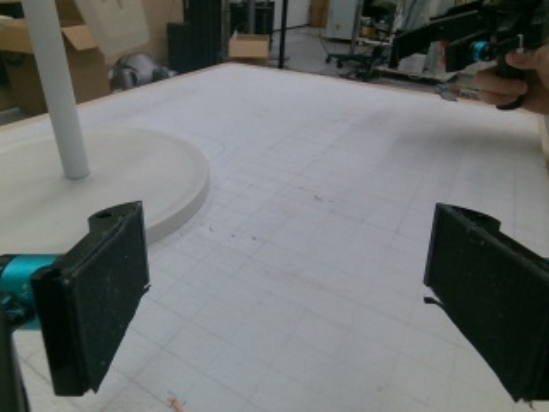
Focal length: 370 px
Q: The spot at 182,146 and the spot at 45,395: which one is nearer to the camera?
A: the spot at 45,395
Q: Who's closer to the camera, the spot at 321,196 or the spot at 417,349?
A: the spot at 417,349
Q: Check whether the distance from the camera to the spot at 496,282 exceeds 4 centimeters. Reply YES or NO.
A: YES
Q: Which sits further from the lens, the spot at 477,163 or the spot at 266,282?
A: the spot at 477,163
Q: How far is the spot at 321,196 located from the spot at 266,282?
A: 11.0 centimeters
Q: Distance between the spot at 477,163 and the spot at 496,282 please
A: 33.9 centimeters
